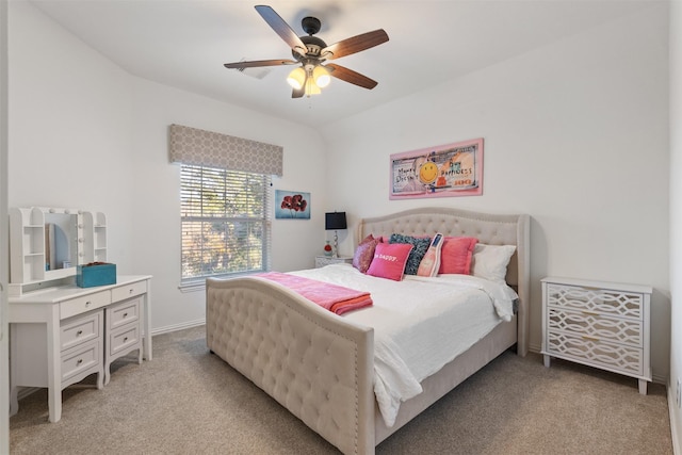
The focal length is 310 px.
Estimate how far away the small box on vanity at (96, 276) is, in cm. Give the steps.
Endpoints: (75, 276), (116, 272)
Real size ≈ 31.1 cm
Size in pixels = √((116 − 75)² + (276 − 272)²) = 41 px
Depth = focal length × real size ÷ size in pixels = 310 × 31.1 ÷ 41 = 235.1 cm
